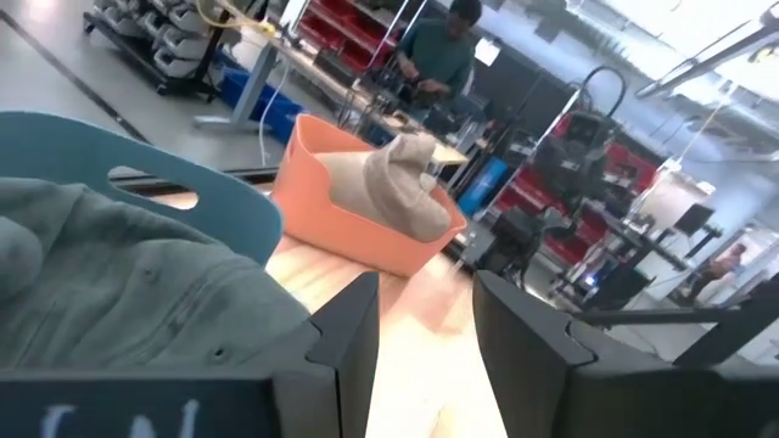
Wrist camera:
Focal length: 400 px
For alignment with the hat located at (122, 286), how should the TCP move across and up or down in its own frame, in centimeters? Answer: left 13.8 centimeters, then down 3.6 centimeters
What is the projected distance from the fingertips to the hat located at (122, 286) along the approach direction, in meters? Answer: 0.066 meters
